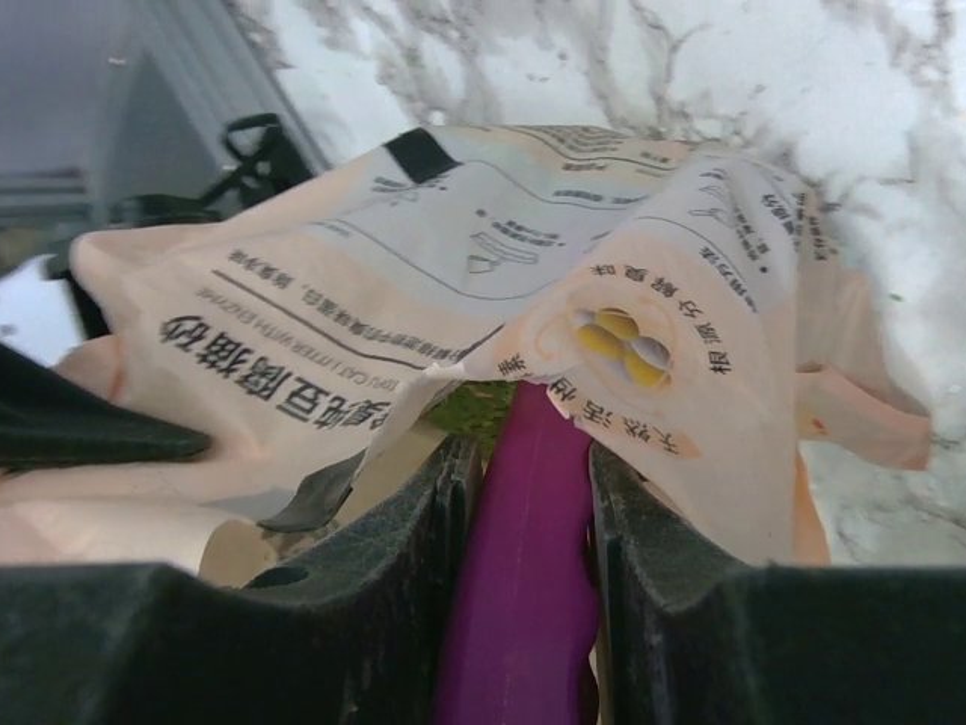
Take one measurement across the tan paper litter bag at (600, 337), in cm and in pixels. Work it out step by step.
Actual size ≈ 26.6 cm
Opposite edges: (89, 290), (881, 364)
Size in the image = √((881 − 89)² + (364 − 290)²) = 795 px
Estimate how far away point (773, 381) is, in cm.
15.0
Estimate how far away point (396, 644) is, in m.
0.069
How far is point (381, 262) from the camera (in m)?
0.202
